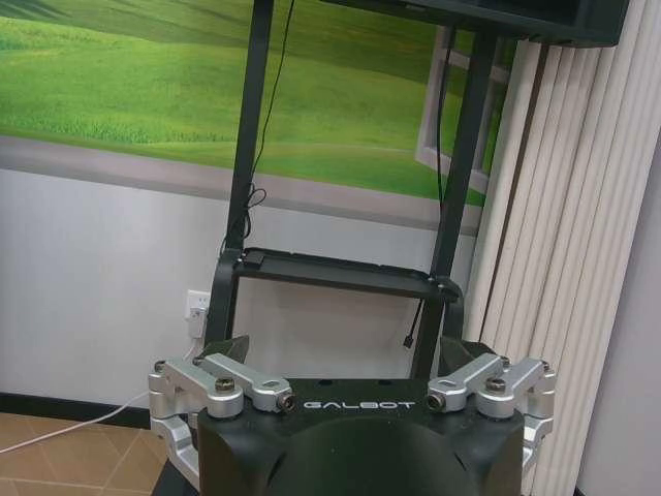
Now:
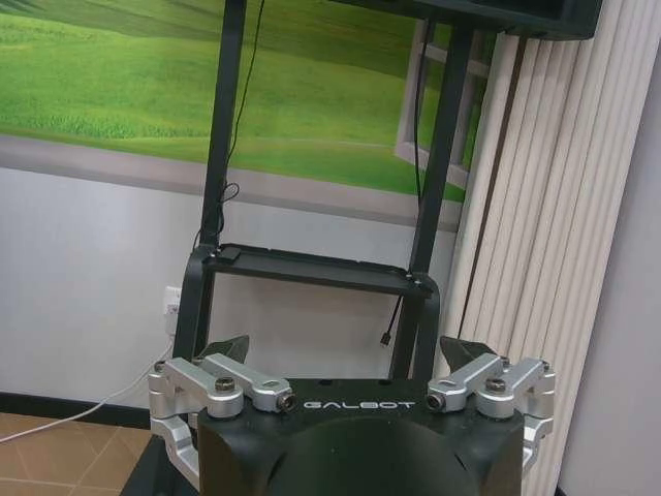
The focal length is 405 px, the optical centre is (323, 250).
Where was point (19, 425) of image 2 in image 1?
[42, 427]
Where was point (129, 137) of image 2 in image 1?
[153, 142]
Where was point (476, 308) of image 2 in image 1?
[498, 311]
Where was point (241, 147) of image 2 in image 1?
[266, 152]
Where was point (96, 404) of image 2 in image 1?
[119, 407]
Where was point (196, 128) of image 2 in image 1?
[220, 133]
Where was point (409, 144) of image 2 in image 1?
[430, 148]
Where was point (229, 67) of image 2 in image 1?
[256, 74]
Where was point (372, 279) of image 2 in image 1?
[398, 283]
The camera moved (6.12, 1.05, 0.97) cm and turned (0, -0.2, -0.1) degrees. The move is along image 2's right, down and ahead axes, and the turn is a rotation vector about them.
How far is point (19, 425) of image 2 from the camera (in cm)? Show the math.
Same point in image 1: (42, 427)
Lens distortion: small
With the camera's turn undone = (42, 427) rotated by (0, 0.2, 0.1) degrees = (44, 426)
Shift in x = 44 - 19 = 25 px
Pixels from centre = 44 - 323 = -279 px
Depth = (focal length * move right - pixels from centre * move ahead) / shift = (405 * 6.12 - (-279) * 0.97) / 25 = (2478.6 - (-270.63)) / 25 = 2749.23 / 25 = 110.0 cm
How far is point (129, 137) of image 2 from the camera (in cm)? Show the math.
Same point in image 1: (153, 142)
Lens distortion: small
With the camera's turn undone = (153, 142) rotated by (0, 0.2, 0.1) degrees = (155, 142)
Shift in x = 155 - 129 = 26 px
Pixels from centre = 155 - 323 = -168 px
Depth = (focal length * move right - pixels from centre * move ahead) / shift = (405 * 6.12 - (-168) * 0.97) / 26 = (2478.6 - (-162.96)) / 26 = 2641.56 / 26 = 101.6 cm
